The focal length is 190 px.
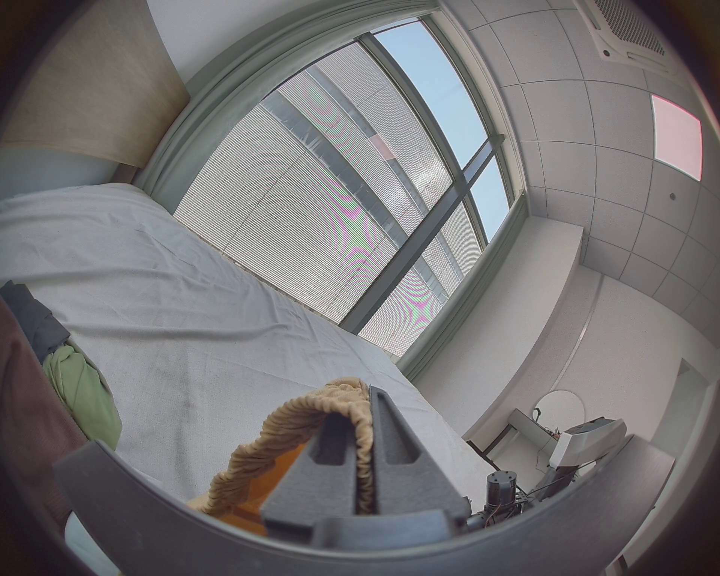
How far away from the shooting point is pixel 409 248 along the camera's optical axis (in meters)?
1.495

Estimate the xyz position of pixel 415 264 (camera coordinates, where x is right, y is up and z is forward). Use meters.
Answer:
(0.469, 0.202, 1.559)

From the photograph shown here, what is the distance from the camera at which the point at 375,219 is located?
133.6 centimetres

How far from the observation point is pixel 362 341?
1.387 m

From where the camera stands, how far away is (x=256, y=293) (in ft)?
2.537

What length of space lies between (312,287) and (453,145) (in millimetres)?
1745

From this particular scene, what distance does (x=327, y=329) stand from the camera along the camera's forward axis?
107.3 centimetres

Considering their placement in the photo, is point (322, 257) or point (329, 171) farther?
point (322, 257)

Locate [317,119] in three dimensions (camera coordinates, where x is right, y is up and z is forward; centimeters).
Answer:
(-24.4, 99.0, 89.2)

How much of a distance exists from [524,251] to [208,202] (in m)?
3.004

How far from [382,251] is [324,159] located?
762 mm

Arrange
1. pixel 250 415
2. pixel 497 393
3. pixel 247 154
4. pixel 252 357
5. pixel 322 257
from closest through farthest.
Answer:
pixel 250 415, pixel 252 357, pixel 247 154, pixel 322 257, pixel 497 393

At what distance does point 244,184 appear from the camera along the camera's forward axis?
2.812ft

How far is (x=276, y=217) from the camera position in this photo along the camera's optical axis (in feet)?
3.330

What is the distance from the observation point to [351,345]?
3.683 ft

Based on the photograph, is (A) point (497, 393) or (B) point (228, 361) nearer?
(B) point (228, 361)

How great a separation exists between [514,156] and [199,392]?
292.9cm

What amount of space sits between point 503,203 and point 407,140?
5.475ft

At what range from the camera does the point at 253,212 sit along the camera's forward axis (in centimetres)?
93.9

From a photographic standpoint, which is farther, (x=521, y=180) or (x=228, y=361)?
(x=521, y=180)

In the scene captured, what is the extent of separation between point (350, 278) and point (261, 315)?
849 mm

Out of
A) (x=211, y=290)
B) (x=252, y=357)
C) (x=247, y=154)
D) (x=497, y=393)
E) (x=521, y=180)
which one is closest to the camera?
(x=252, y=357)

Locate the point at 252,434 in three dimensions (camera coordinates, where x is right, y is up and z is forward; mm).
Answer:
(-178, -243, 249)
